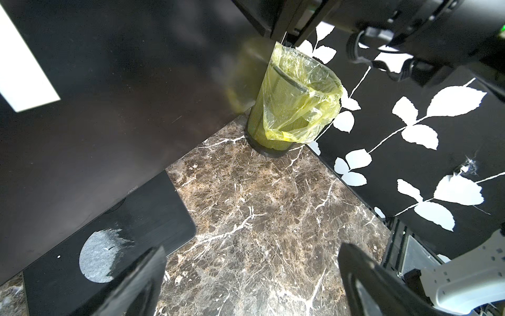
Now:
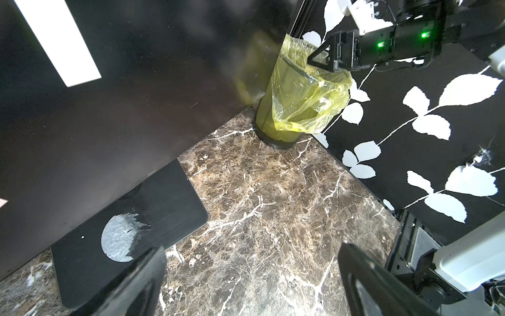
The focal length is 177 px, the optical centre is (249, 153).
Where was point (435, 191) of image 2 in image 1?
[424, 199]
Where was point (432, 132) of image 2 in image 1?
[421, 142]
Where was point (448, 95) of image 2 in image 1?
[435, 106]
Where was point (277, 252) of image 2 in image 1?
[267, 266]
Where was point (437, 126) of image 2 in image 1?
[425, 136]
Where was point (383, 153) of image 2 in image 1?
[373, 161]
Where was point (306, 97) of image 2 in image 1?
[297, 107]
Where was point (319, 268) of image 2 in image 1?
[311, 281]
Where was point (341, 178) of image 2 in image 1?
[333, 186]
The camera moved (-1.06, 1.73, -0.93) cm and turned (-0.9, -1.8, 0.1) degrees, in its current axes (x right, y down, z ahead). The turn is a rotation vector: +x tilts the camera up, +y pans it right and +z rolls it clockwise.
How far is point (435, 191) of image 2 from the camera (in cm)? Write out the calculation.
In image 1: (424, 199)
Lens distortion: small
Without the rotation = (424, 199) rotated by (0.9, 1.8, -0.1) degrees = (435, 197)
Disparity in y = 197 − 191 = 6 px, too small to triangulate
Estimated depth ≈ 57.9 cm
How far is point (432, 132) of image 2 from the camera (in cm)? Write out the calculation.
In image 1: (421, 142)
Lens distortion: small
Without the rotation = (421, 142) rotated by (0.9, 1.8, -0.1) degrees = (432, 138)
Disparity in y = 138 − 132 = 6 px, too small to triangulate
Estimated depth ≈ 53.5 cm
